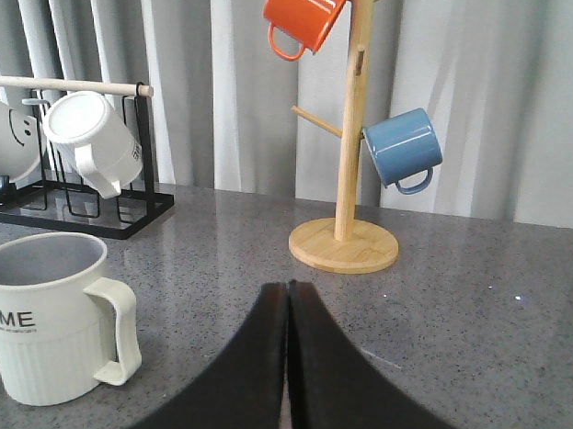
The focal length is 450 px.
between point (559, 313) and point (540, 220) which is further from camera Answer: point (540, 220)
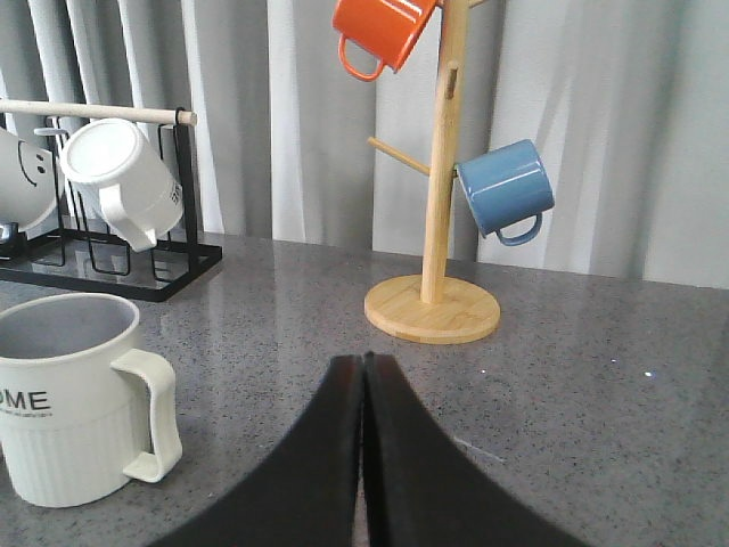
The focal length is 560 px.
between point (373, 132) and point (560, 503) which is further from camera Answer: point (373, 132)
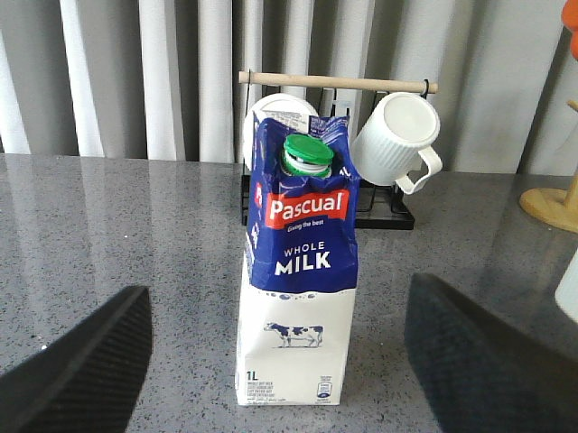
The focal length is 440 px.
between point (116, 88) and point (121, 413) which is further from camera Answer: point (116, 88)
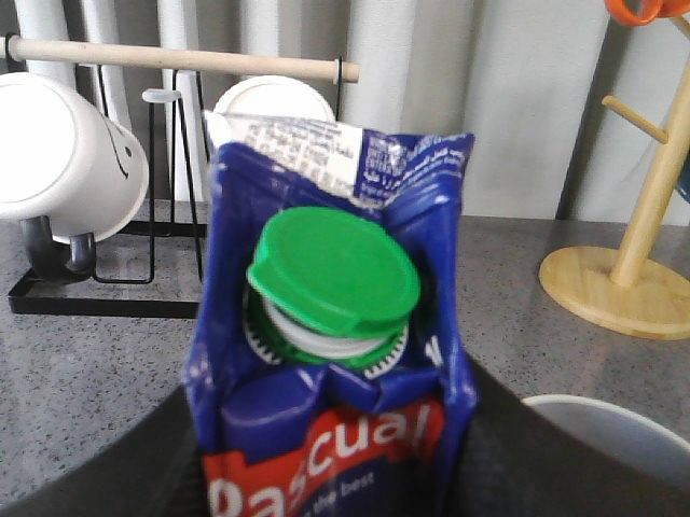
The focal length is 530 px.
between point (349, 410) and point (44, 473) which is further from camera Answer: point (44, 473)
